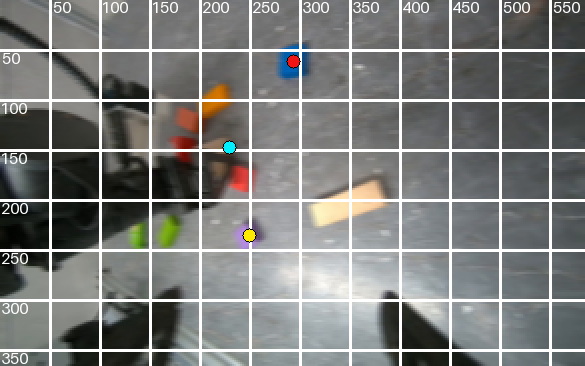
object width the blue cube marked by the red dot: 0.033 m
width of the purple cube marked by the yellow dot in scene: 0.035 m
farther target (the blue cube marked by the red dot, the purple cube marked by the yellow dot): the purple cube
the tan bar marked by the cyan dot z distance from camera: 0.313 m
